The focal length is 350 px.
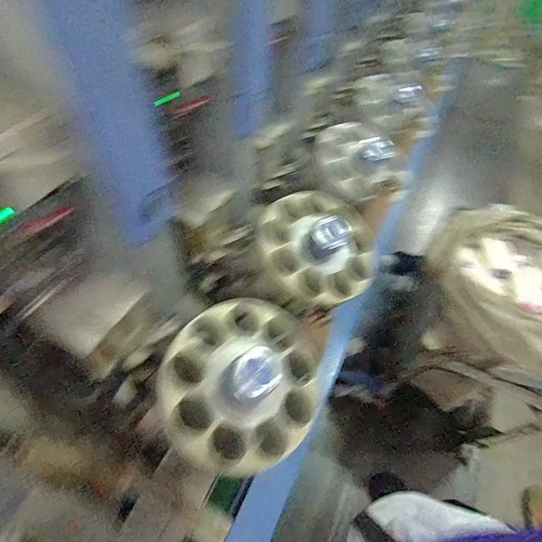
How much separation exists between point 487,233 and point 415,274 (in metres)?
0.349

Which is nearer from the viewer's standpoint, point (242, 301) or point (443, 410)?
point (242, 301)

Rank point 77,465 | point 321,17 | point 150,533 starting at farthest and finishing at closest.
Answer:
1. point 321,17
2. point 150,533
3. point 77,465

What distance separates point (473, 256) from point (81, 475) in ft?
3.676

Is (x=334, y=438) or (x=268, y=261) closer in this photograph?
(x=268, y=261)

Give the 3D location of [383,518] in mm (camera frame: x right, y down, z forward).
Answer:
(168, 368, 519)

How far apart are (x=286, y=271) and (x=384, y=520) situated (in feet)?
1.370

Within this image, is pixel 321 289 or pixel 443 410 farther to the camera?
pixel 443 410

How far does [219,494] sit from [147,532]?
18.5 cm

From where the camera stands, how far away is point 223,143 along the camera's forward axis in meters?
0.760

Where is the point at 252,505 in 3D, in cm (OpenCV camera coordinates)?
(-4.8, 61.7, 91.5)

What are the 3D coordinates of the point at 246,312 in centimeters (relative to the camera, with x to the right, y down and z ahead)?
(-4.2, 7.1, 60.3)

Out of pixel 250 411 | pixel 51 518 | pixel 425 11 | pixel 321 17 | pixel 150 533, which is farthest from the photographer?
pixel 425 11

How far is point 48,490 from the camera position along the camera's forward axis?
2.069ft

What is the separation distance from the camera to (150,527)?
0.846 metres

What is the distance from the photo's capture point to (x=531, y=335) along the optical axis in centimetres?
77.1

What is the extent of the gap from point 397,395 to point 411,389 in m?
0.061

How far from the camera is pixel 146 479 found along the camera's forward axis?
88.7cm

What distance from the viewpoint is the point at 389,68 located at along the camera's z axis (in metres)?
1.269

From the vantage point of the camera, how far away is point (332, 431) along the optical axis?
1.237m

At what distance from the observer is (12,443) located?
61.9 cm

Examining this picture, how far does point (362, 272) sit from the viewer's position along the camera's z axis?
2.429 feet

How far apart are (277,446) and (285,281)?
0.278 meters
